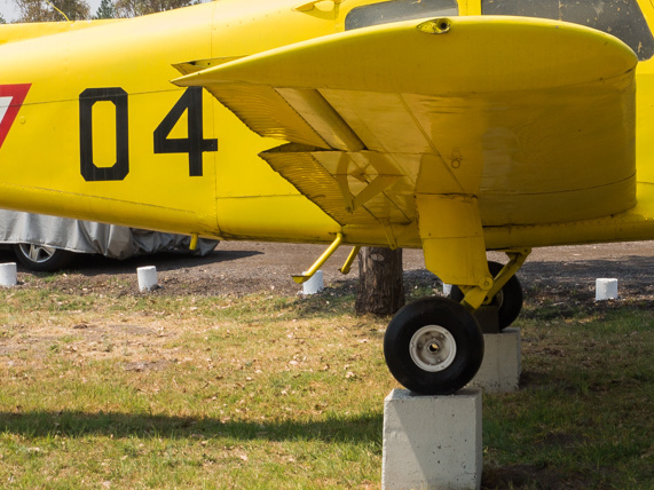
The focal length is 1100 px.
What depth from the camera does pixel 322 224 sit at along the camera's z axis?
7.04 metres

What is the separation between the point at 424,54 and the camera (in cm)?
383

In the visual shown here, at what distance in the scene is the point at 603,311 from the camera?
10.8 meters

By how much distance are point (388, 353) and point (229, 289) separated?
21.2 feet

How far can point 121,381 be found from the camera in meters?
8.45

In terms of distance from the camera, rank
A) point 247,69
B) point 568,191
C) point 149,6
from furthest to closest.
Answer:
point 149,6 → point 568,191 → point 247,69

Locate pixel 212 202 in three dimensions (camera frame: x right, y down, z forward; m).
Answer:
(-0.74, -0.28, 7.10)

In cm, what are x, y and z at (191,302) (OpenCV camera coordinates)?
(-144, 61, 1174)

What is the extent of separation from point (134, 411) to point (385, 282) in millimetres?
3680

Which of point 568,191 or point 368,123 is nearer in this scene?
point 368,123

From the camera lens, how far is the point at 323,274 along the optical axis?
1337 cm

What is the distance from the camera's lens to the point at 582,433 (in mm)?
7055

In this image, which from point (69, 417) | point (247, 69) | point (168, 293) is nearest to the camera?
point (247, 69)

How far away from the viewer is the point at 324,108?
4.53 meters

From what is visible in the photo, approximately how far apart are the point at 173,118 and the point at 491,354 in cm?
292

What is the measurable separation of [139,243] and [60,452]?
7422mm

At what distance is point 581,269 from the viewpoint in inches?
520

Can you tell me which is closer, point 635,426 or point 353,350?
point 635,426

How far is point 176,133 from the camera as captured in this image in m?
7.05

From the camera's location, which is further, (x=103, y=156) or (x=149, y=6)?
(x=149, y=6)

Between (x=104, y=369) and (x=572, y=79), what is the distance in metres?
5.67

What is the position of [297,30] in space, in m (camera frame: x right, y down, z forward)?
(-0.19, -1.33, 6.75)

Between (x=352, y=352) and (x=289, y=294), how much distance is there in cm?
273
